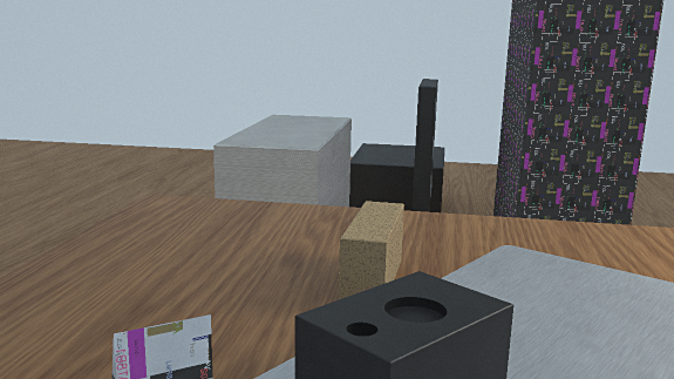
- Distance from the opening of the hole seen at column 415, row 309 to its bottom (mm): 5
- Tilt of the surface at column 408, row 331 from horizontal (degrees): 0
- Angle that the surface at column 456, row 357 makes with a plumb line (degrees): 0
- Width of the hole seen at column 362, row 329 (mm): 16
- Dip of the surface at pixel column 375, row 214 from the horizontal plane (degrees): 0
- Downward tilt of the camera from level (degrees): 14
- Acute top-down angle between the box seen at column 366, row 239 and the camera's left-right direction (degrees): 78
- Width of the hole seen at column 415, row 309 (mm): 33
